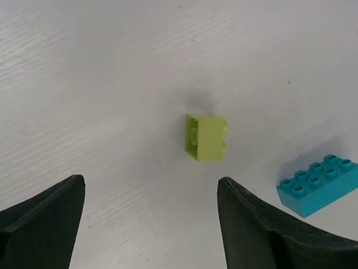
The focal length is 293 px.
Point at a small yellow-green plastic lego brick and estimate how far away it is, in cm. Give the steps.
Location: (207, 138)
Endpoints: (203, 161), (207, 116)
Size in pixels = sqrt((207 - 203)^2 + (161 - 116)^2) = 45 px
Real size: about 3.3 cm
Distance = focal length * real size / size in pixels = 293 * 3.3 / 45 = 21.5 cm
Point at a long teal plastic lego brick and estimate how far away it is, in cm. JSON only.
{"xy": [321, 183], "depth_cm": 24.1}
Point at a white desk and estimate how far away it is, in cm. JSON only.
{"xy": [72, 55], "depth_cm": 20.4}
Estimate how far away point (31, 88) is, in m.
0.203
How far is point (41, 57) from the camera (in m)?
0.200
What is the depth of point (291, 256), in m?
0.064
